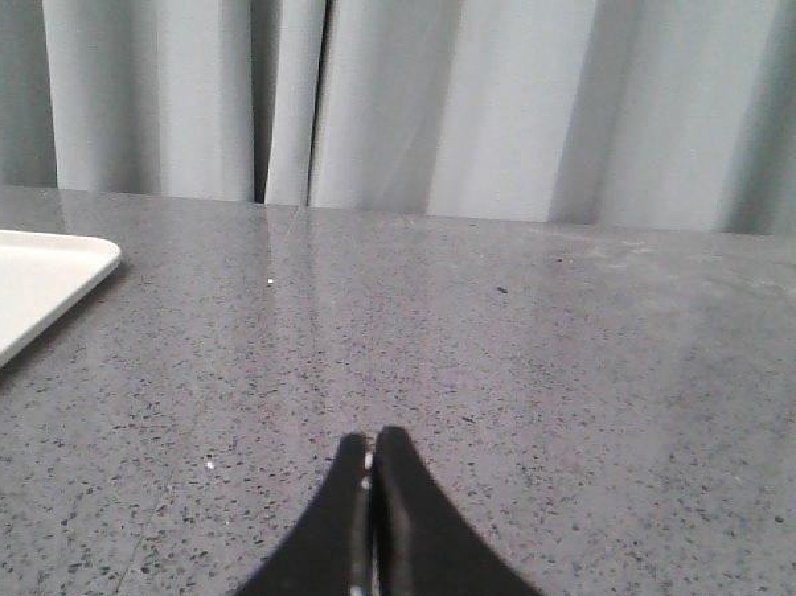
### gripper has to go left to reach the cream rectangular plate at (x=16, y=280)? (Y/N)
Y.

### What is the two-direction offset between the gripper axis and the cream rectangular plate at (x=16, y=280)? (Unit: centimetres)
Left: 22.5 centimetres / down: 6.0 centimetres.

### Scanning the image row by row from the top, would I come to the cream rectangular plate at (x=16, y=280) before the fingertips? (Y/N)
Y.

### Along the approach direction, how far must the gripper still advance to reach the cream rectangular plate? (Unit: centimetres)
28.8 centimetres.

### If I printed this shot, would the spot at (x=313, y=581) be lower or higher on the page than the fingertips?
Lower.

